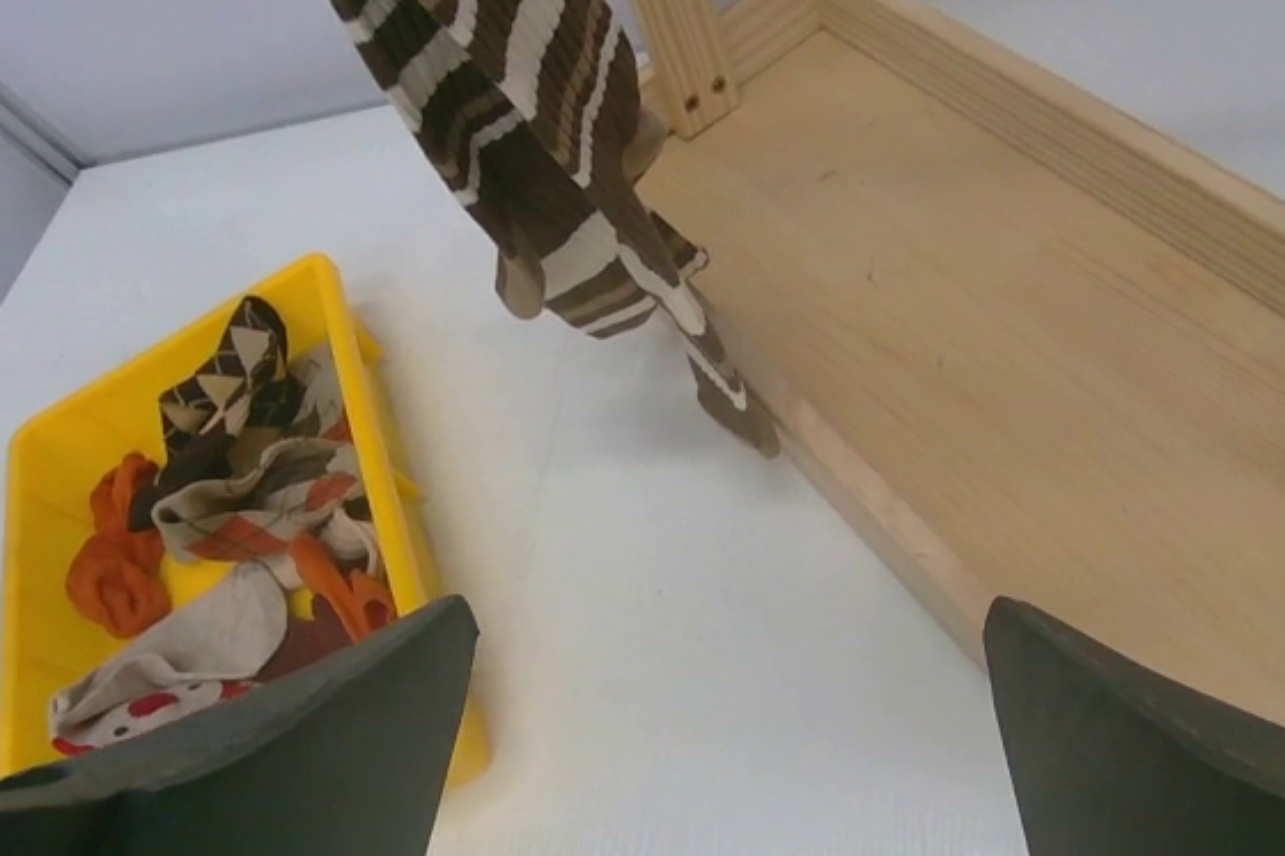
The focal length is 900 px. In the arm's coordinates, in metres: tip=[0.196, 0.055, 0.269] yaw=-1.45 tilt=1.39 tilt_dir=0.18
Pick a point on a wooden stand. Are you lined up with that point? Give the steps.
Wooden stand: at (1097, 384)
Going straight down, the gripper lands at: (909, 845)
Gap right in the image ≈ 0.112 m
Gap up in the image ≈ 0.209 m
Image right, in the arm's axes = (cos(yaw), sin(yaw)) = (cos(-1.45), sin(-1.45)) = (0.121, -0.993)
Image up, in the arm's axes = (-sin(yaw), cos(yaw)) = (0.993, 0.121)
Move = gap right × image right + gap up × image up = 0.112 × (0.121, -0.993) + 0.209 × (0.993, 0.121) = (0.221, -0.086) m
New position = tip + move = (0.196, 0.055) + (0.221, -0.086) = (0.417, -0.031) m
Length of the move = √(0.221² + (-0.086)²) = 0.237 m
Lined up (within 0.02 m)? 0.237 ≥ 0.02, so no
